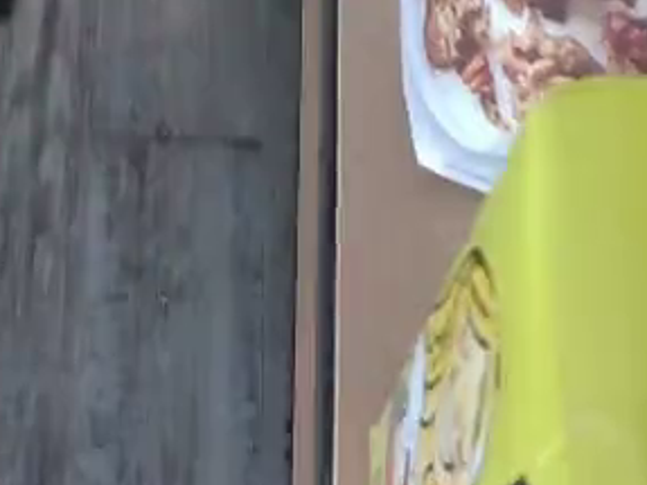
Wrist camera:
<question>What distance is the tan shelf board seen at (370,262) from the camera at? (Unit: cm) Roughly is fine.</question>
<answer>30 cm.</answer>
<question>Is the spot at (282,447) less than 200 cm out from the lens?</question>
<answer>Yes.</answer>
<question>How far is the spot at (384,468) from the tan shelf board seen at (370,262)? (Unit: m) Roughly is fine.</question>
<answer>0.06 m.</answer>
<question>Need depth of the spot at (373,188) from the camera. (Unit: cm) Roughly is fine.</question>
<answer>31 cm.</answer>
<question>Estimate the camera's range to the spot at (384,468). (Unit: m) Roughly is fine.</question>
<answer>0.25 m.</answer>
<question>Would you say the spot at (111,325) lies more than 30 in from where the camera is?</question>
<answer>Yes.</answer>
